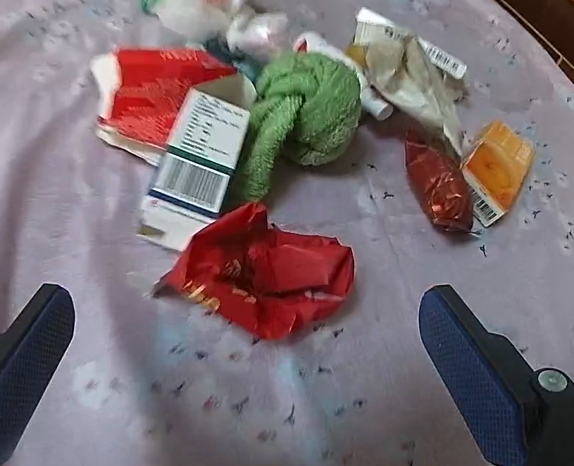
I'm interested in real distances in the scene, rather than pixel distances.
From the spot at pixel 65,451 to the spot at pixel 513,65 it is 57.3 cm.
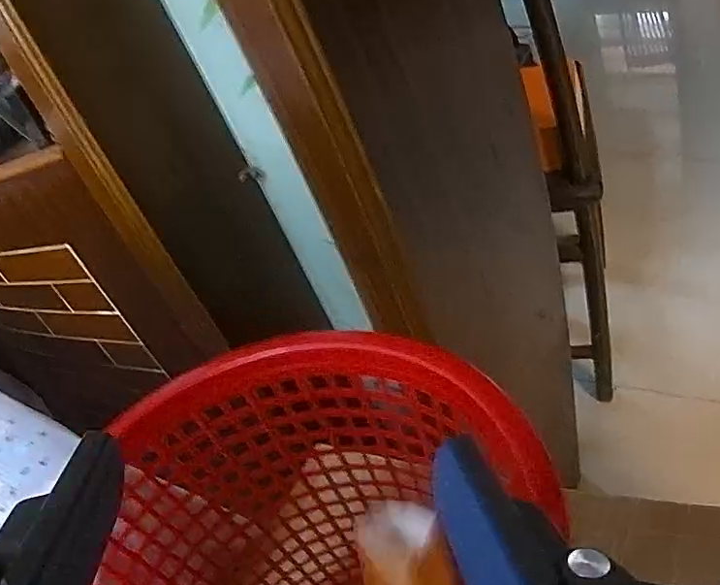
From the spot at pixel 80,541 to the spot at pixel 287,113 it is 27.3 cm.
